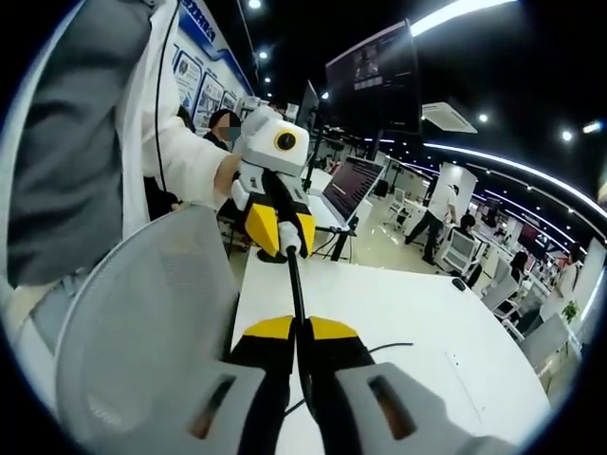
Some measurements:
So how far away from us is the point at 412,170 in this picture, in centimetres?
497.0 centimetres
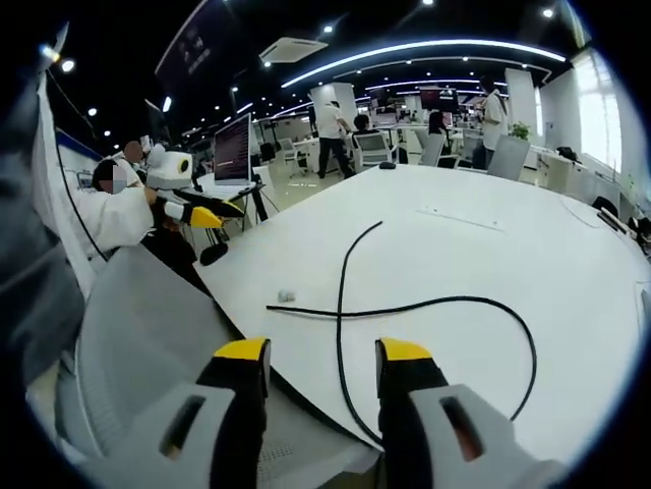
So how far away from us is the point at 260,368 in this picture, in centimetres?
7.7 centimetres
